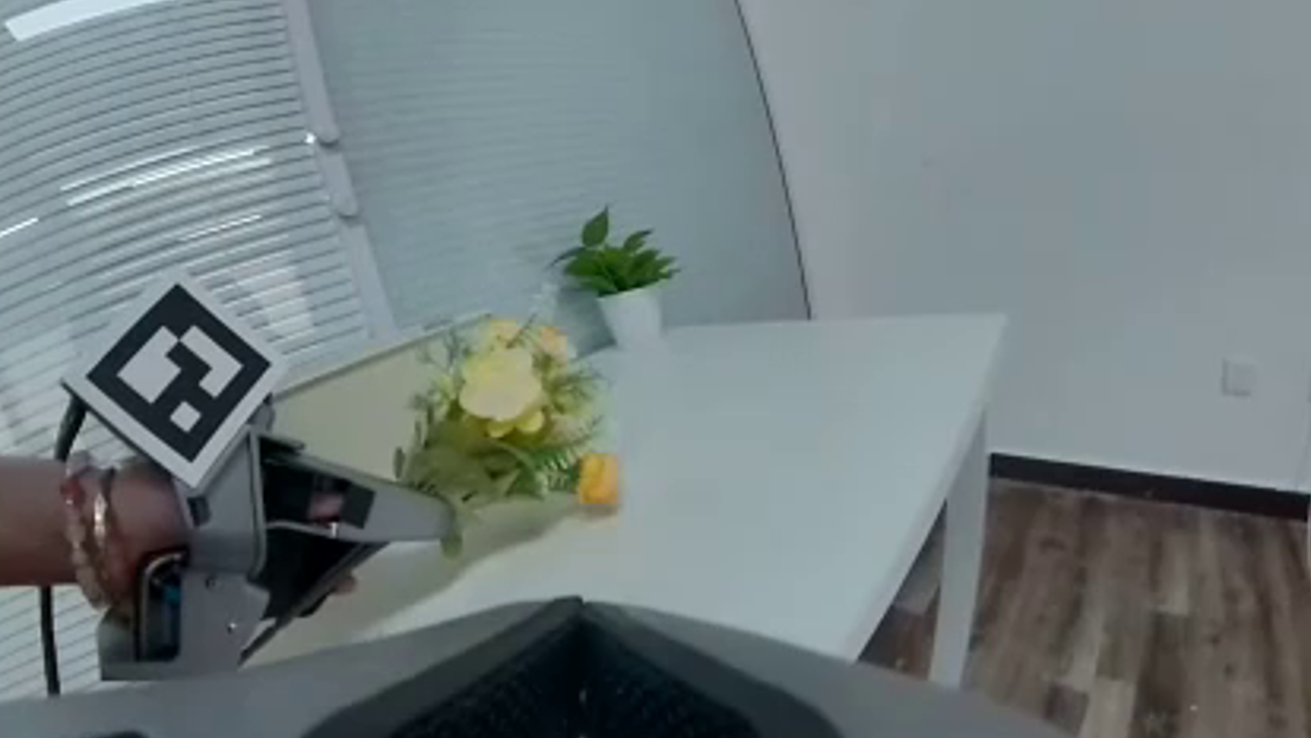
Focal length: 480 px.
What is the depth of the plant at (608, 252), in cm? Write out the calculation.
Physical span ≈ 13.7 cm
Edges: (583, 227), (643, 287)
Span in the image = √((643 - 583)² + (287 - 227)²) = 85 px
Distance = focal length × physical span / span in the image = 480 × 13.7 / 85 = 77.4 cm
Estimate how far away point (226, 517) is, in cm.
14.8
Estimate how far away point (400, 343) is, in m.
0.388
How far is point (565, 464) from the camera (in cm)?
28.1
